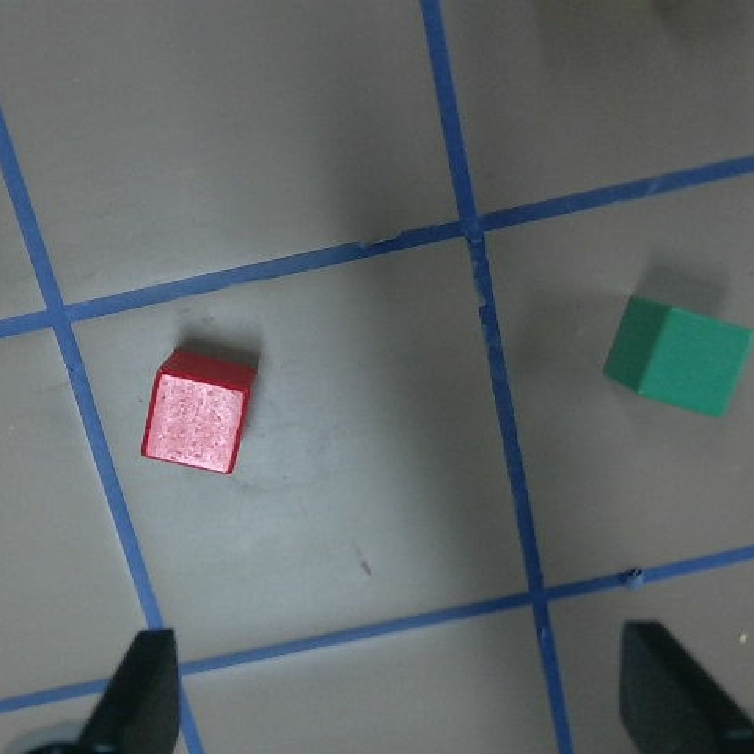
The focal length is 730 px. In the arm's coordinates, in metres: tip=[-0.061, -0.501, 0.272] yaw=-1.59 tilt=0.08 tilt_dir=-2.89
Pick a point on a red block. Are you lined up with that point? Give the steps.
Red block: at (198, 404)
Where the gripper would land: (351, 389)
Gap right in the image ≈ -0.082 m
Gap up in the image ≈ 0.004 m
Image right, in the arm's axes = (cos(yaw), sin(yaw)) = (cos(-1.59), sin(-1.59)) = (-0.019, -1.000)
Image up, in the arm's axes = (-sin(yaw), cos(yaw)) = (1.000, -0.019)
Move = gap right · image right + gap up · image up = -0.082 · (-0.019, -1.000) + 0.004 · (1.000, -0.019) = (0.006, 0.082) m
Goal = tip + move = (-0.061, -0.501) + (0.006, 0.082) = (-0.055, -0.419) m
Length of the move = √(0.006² + 0.082²) = 0.082 m
Lined up (within 0.02 m)? 0.082 ≥ 0.02, so no
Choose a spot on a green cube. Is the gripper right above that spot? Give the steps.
Green cube: at (680, 357)
Where the gripper would land: (351, 389)
Gap right in the image ≈ 0.169 m
Gap up in the image ≈ 0.024 m
Image right, in the arm's axes = (cos(yaw), sin(yaw)) = (cos(-1.59), sin(-1.59)) = (-0.019, -1.000)
Image up, in the arm's axes = (-sin(yaw), cos(yaw)) = (1.000, -0.019)
Move = gap right · image right + gap up · image up = 0.169 · (-0.019, -1.000) + 0.024 · (1.000, -0.019) = (0.021, -0.169) m
Goal = tip + move = (-0.061, -0.501) + (0.021, -0.169) = (-0.040, -0.670) m
Length of the move = √(0.021² + (-0.169)²) = 0.170 m
Lined up (within 0.02 m)? 0.170 ≥ 0.02, so no
